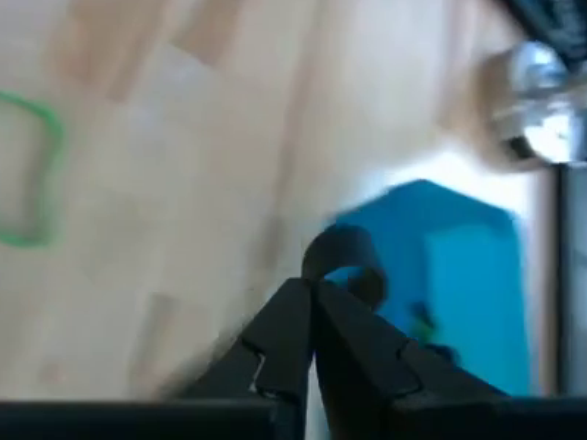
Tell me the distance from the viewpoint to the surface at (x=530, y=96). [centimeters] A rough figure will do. 46
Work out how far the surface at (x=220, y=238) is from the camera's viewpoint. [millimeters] 256
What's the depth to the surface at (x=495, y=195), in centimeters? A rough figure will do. 45
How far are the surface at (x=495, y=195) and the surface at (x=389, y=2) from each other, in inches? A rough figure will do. 8
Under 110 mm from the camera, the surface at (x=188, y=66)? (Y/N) N.
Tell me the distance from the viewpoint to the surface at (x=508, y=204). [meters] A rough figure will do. 0.47
